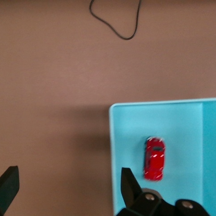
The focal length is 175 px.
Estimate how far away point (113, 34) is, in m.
0.433
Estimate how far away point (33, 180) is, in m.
0.488
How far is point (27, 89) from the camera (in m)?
0.468
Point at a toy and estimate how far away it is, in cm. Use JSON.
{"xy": [155, 158], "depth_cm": 40.6}
